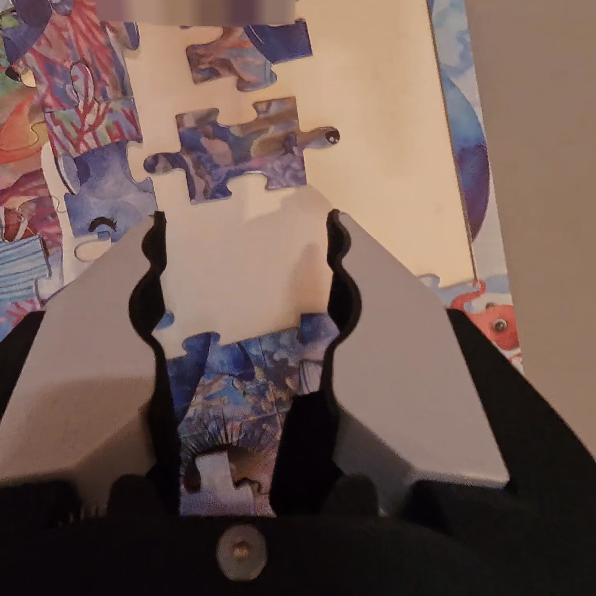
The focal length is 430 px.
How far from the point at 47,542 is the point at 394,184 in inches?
6.33

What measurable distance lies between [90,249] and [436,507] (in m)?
0.149

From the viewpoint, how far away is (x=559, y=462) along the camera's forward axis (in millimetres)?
71

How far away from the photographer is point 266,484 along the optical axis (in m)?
0.196

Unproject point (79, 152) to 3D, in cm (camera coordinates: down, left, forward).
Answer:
(-5.6, 8.5, 15.0)

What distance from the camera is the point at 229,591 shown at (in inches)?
1.93

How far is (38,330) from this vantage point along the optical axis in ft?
0.264

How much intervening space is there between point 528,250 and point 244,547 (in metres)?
0.177

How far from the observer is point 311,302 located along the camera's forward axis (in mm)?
181

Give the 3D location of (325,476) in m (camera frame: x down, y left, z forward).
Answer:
(0.075, -0.009, 0.197)

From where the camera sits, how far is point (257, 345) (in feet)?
0.594

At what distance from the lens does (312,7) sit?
15.4 cm

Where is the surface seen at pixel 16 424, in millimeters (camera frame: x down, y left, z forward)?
(20, 45, 65)

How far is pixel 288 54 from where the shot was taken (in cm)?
15.6

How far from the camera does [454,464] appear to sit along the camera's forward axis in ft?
0.227
